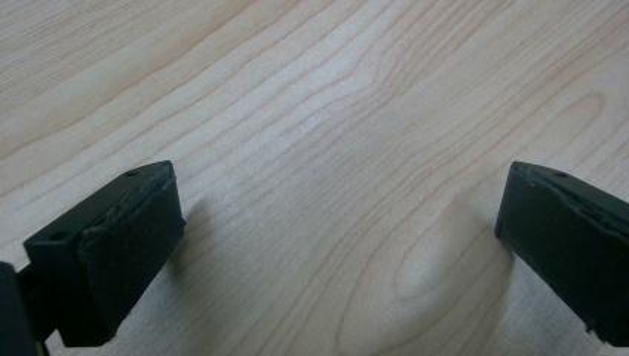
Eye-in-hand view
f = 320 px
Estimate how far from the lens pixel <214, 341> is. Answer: about 0.086 m
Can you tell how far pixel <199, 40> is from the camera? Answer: about 0.124 m
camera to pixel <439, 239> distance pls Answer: about 0.096 m
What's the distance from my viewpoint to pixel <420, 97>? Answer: about 0.116 m
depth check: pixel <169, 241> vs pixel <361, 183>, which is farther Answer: pixel <361, 183>
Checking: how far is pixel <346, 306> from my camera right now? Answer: about 0.089 m
